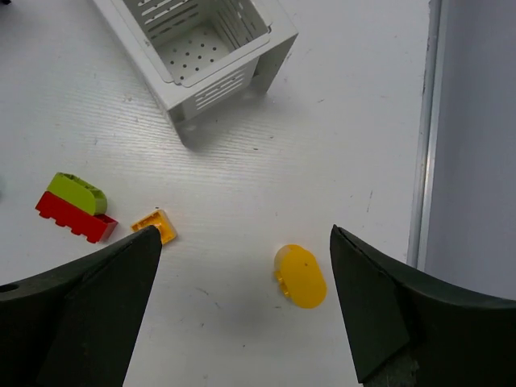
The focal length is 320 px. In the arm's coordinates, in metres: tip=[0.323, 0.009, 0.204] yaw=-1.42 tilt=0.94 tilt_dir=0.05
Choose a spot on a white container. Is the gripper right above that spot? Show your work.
White container: at (197, 52)
Going straight down, the gripper lands at: (228, 220)
Error right in the picture ≈ -0.033 m
Error up in the picture ≈ 0.168 m
Picture right, in the arm's axes = (cos(yaw), sin(yaw)) = (cos(-1.42), sin(-1.42)) = (0.150, -0.989)
Picture up, in the arm's axes = (-sin(yaw), cos(yaw)) = (0.989, 0.150)
Move = error right × picture right + error up × picture up = -0.033 × (0.150, -0.989) + 0.168 × (0.989, 0.150) = (0.161, 0.058) m
Goal = tip + move = (0.323, 0.009) + (0.161, 0.058) = (0.484, 0.067) m
Length of the move = √(0.161² + 0.058²) = 0.171 m
Lined up (within 0.02 m)? 0.171 ≥ 0.02, so no
